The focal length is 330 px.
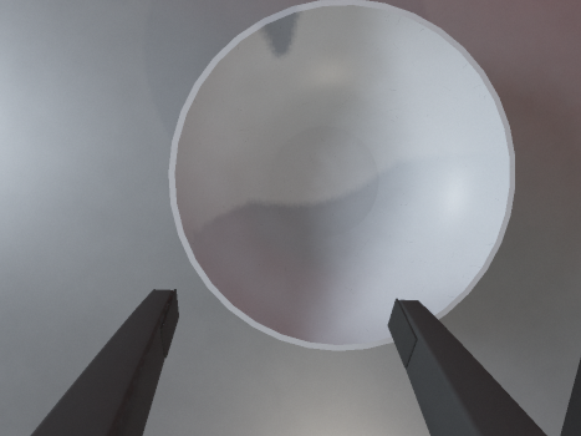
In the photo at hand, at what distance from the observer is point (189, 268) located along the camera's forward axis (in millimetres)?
209

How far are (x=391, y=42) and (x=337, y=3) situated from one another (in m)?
0.039

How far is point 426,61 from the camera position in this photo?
0.183 meters

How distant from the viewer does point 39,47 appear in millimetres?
187

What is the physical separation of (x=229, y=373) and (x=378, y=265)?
0.389ft

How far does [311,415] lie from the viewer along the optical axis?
0.228 metres

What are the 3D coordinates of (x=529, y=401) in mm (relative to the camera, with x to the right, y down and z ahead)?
(161, 124, 247)

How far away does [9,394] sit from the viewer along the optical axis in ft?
0.659

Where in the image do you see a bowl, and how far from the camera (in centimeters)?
(341, 172), 21.3 centimeters

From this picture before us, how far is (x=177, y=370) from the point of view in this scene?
214 millimetres

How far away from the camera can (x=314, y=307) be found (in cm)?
19.6

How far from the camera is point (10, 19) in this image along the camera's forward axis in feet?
0.601

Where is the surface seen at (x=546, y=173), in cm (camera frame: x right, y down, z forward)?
(16.6, -2.9, 23.5)

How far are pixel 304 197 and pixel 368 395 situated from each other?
0.140 metres
